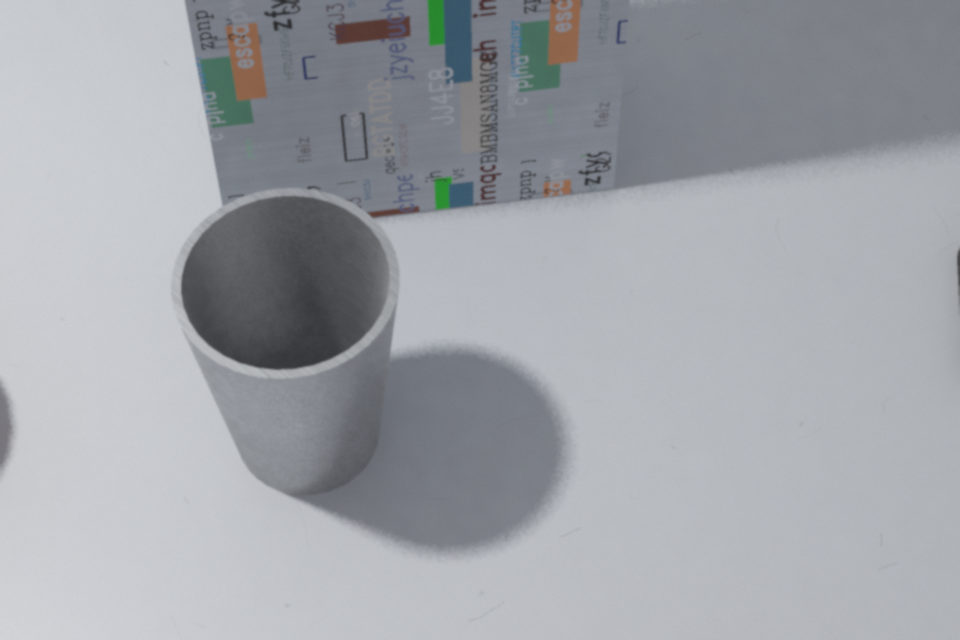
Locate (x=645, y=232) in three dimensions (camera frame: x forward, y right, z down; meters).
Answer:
(0.760, 0.060, -0.032)

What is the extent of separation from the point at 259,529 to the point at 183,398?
0.058 m

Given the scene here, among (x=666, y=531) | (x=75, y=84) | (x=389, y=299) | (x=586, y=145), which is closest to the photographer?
(x=389, y=299)

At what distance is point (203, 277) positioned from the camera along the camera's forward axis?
0.657 meters

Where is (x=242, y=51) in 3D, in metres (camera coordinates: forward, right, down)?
(0.676, -0.076, -0.086)

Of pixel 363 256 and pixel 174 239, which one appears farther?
pixel 174 239

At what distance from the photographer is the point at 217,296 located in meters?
0.669

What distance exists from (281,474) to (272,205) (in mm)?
92

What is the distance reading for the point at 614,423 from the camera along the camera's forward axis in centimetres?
71.7

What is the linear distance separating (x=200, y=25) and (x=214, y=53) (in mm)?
14

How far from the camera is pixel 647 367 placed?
2.392 feet

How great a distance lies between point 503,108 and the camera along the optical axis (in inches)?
28.36

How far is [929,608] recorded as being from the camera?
0.680m

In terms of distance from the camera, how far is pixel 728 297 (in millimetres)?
745

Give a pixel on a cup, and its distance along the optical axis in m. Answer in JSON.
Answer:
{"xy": [292, 313], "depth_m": 0.699}

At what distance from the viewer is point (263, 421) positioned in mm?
650

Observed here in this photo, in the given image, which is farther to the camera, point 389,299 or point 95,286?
point 95,286

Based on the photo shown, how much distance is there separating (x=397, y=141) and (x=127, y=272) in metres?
0.110
